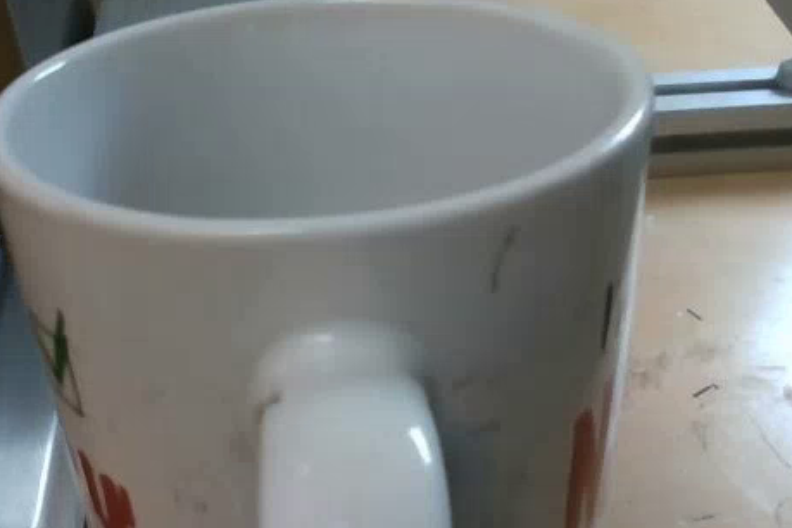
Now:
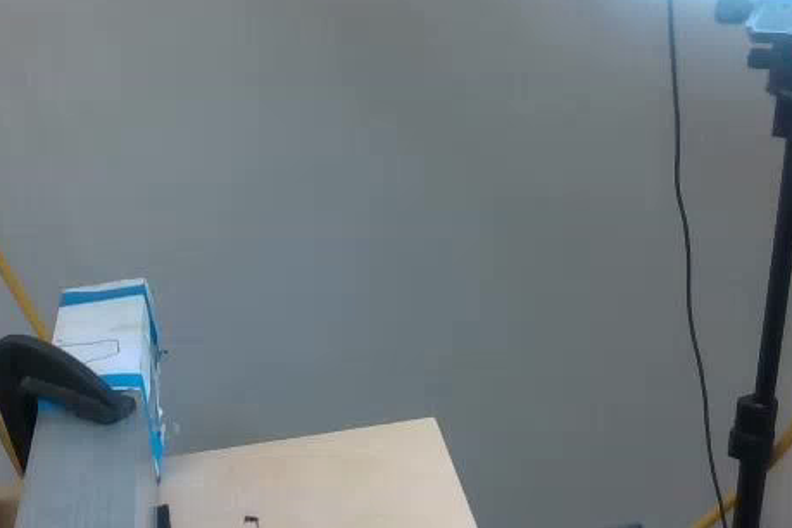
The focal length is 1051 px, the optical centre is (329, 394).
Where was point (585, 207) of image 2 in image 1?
out of view
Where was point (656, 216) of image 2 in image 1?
out of view
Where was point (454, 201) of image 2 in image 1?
out of view
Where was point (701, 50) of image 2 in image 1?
out of view
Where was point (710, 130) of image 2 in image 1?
out of view
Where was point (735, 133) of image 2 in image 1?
out of view
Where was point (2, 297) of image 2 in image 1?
out of view
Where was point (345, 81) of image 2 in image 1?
out of view
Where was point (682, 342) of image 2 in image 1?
out of view
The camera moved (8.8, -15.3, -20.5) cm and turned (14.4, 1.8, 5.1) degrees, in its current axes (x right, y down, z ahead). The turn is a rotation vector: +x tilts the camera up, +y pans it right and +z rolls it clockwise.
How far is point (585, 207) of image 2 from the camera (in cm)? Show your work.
In image 1: out of view, so can't triangulate
Depth by eye: about 135.0 cm
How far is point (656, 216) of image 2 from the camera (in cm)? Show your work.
In image 1: out of view, so can't triangulate
Depth by eye: about 136.8 cm
